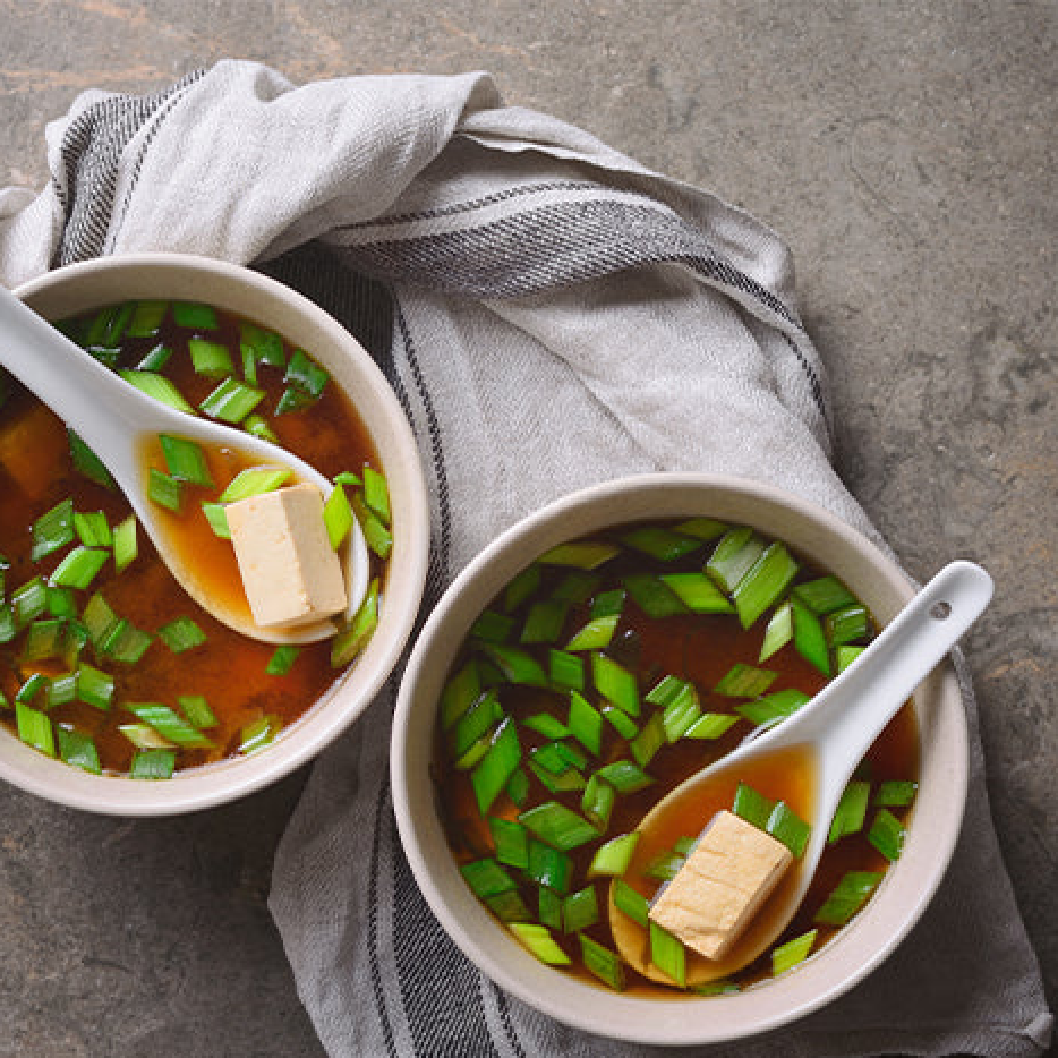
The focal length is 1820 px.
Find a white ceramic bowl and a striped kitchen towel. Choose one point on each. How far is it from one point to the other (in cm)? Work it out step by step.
White ceramic bowl: at (689, 1009), depth ≈ 43.4 cm
Striped kitchen towel: at (499, 413), depth ≈ 48.5 cm
Difference in the image plane ≈ 15.4 cm
Depth difference = 48.5 − 43.4 = 5.1 cm
Distance = √(difference in the image plane² + depth difference²) = √(15.4² + 5.1²) = 16.2 cm
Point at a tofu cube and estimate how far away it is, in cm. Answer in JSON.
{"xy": [721, 884], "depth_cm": 42.8}
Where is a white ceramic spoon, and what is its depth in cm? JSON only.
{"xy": [123, 429], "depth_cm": 45.4}
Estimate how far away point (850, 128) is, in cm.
51.1
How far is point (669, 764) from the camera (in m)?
0.446
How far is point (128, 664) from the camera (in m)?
0.461
